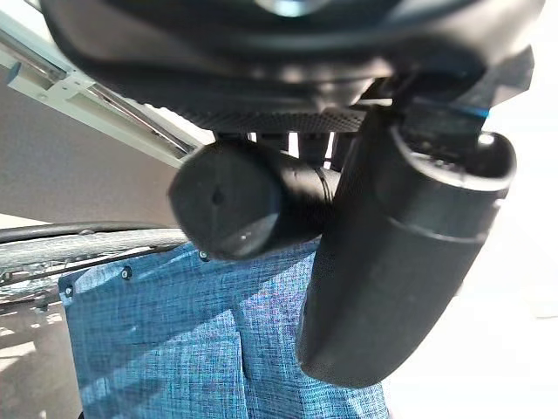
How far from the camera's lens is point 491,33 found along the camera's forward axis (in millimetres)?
40

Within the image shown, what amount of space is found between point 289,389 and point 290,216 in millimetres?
194

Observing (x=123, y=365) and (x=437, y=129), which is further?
(x=123, y=365)

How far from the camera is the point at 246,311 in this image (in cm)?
23.1

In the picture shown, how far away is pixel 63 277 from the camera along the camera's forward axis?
1.084 ft

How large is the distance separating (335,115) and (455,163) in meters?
0.028

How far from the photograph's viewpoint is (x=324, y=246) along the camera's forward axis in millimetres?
65

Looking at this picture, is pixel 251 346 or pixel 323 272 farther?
pixel 251 346

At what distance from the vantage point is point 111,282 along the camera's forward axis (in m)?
0.302

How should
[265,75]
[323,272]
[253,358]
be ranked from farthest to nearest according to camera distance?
1. [253,358]
2. [323,272]
3. [265,75]

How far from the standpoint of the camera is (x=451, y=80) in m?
0.047

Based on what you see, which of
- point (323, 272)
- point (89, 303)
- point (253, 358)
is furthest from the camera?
point (89, 303)

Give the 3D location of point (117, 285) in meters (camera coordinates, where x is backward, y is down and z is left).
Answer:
(-0.298, 0.074, 0.196)

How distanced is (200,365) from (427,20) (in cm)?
28.0

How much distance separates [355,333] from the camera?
0.062m

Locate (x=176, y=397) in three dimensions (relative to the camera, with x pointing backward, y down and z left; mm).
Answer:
(-250, 168, 109)

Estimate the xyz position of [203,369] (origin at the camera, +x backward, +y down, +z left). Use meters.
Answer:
(-0.241, 0.136, 0.080)

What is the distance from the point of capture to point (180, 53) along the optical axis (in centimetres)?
4.0

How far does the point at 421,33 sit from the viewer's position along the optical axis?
3.8cm

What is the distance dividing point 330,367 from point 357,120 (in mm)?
64

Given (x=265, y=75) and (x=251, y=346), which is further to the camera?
(x=251, y=346)

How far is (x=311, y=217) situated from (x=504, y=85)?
4.7 cm

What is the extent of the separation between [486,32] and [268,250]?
5.4 centimetres
